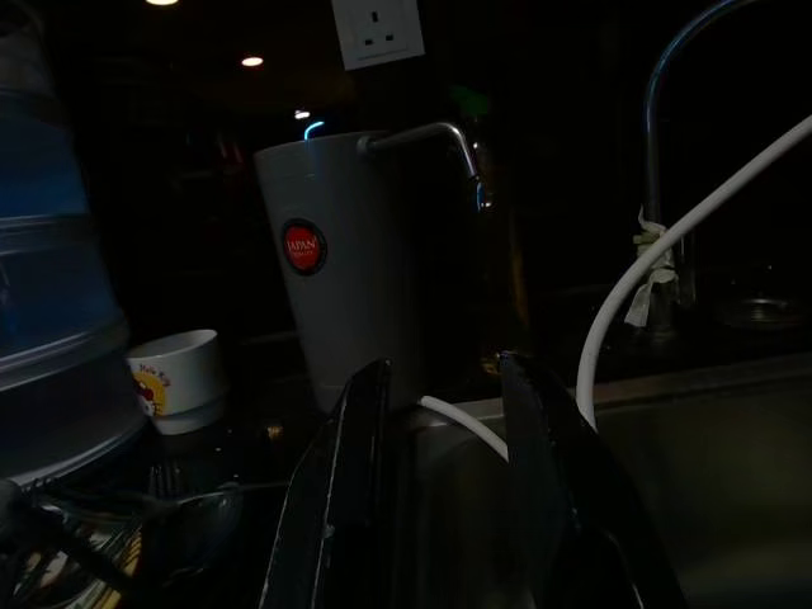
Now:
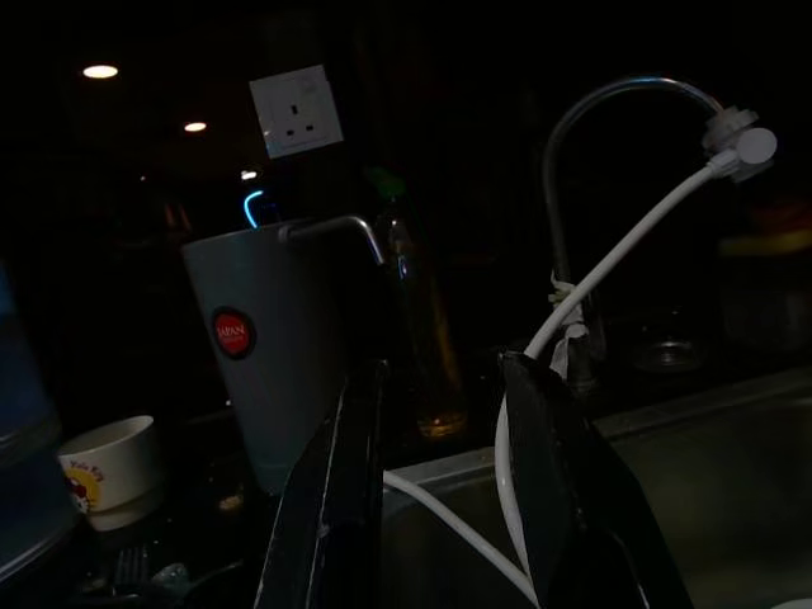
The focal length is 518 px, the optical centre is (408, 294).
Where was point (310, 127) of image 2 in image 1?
[390, 37]
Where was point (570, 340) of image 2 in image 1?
[654, 286]
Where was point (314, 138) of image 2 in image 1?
[393, 50]
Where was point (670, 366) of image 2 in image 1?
[761, 323]
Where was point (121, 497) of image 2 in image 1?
[185, 404]
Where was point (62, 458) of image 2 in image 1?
[132, 361]
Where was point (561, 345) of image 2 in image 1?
[643, 291]
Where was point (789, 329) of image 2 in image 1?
out of view
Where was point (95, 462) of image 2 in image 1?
[162, 368]
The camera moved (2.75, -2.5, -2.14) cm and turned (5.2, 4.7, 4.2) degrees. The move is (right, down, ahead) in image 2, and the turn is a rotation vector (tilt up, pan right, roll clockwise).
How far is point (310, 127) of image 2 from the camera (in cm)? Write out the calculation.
Same point in image 1: (390, 37)
Lens distortion: small
Corrected for the turn = (390, 37) rotated by (-5.2, -4.7, -4.2) degrees = (332, 95)
Disparity in y = 95 − 127 = -32 px
Pixels from centre = 95 − 294 = -199 px
Depth = (focal length × move down − pixels from centre × move ahead) ÷ disparity = (518 × (-2.5) − (-199) × (-2.14)) ÷ (-32) = (-1295 − 425.86) ÷ (-32) = -1720.86 ÷ (-32) = 53.8 cm
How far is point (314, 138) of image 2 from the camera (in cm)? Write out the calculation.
Same point in image 1: (393, 50)
Lens distortion: small
Corrected for the turn = (393, 50) rotated by (-5.2, -4.7, -4.2) degrees = (336, 107)
Disparity in y = 107 − 138 = -31 px
Pixels from centre = 107 − 294 = -187 px
Depth = (focal length × move down − pixels from centre × move ahead) ÷ disparity = (518 × (-2.5) − (-187) × (-2.14)) ÷ (-31) = (-1295 − 400.18) ÷ (-31) = -1695.18 ÷ (-31) = 54.7 cm
